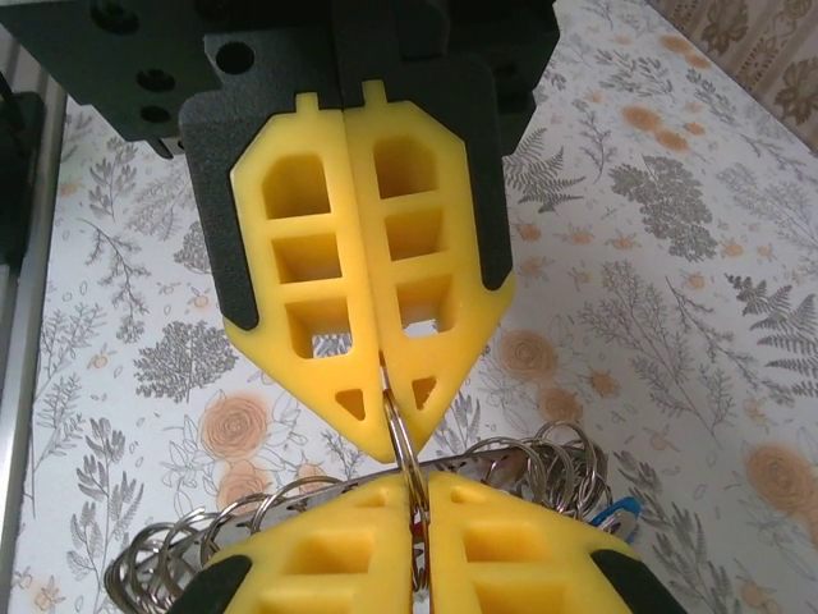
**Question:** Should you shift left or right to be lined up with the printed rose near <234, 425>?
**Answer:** Left

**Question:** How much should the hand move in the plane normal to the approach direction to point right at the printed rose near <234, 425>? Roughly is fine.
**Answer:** Left: 11 cm; down: 12 cm

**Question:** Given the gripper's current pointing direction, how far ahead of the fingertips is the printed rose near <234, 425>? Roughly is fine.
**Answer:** ~17 cm

